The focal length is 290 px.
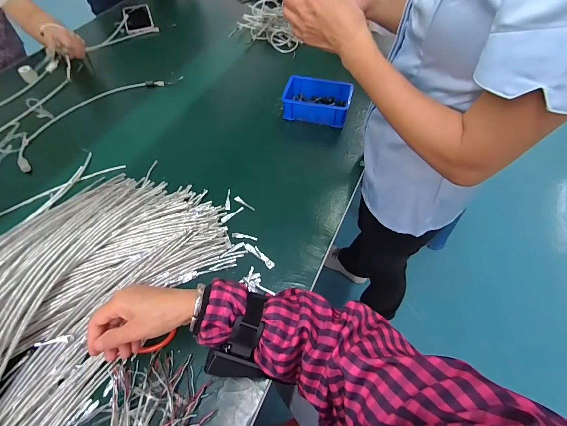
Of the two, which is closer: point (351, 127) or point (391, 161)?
point (391, 161)

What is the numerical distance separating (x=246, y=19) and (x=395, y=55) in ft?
2.099

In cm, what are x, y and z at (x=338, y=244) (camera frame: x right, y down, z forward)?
(24.4, 13.7, 128.6)

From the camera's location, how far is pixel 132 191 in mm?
489

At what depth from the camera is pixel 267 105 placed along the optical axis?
2.286 ft

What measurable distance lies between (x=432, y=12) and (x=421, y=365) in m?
0.363

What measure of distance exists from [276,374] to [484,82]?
0.376 m

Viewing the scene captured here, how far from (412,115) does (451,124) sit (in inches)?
1.66

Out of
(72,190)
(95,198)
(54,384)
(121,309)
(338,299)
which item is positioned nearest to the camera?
(121,309)

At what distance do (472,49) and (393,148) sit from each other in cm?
19.2

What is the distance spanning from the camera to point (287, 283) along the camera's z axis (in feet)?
1.516

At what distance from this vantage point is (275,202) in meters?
0.548

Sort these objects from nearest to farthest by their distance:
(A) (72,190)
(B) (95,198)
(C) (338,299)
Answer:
(B) (95,198)
(A) (72,190)
(C) (338,299)

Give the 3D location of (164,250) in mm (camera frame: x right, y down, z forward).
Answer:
(-184, 58, 452)

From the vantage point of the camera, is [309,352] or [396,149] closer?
[309,352]

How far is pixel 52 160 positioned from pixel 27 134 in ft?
0.236

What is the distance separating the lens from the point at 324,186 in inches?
22.44

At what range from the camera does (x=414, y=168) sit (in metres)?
0.463

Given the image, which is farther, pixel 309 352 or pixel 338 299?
pixel 338 299

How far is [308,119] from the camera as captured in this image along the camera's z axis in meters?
0.666

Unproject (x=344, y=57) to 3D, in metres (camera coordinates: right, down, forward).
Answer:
(0.079, -0.201, 0.379)

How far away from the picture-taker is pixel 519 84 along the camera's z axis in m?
0.244

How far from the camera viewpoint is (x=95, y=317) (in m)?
0.336
